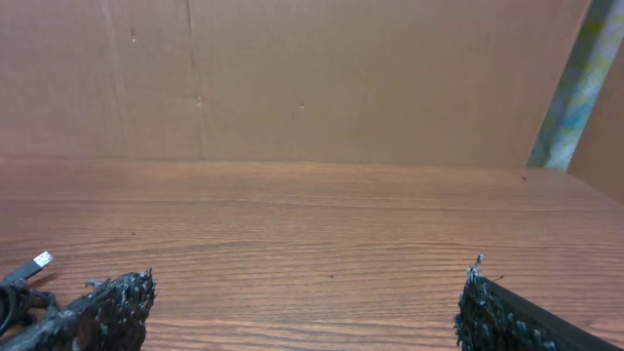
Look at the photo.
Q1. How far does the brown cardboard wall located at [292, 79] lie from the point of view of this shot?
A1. 567mm.

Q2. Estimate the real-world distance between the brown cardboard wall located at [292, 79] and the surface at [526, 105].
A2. 442mm.

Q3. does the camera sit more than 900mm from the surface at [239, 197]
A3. No.

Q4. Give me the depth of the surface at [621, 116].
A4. 538mm.

